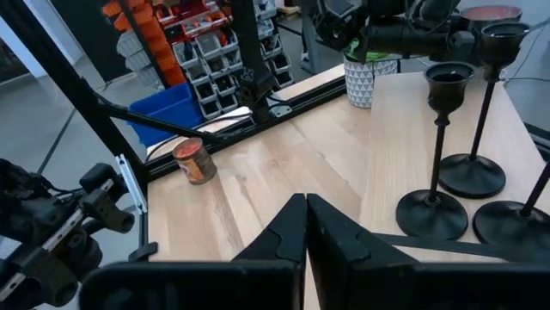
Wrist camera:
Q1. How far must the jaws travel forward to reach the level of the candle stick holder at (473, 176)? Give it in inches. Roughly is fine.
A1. Close to 7in.

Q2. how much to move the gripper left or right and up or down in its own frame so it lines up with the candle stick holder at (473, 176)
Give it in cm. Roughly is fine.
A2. It's 21cm right and 7cm down.

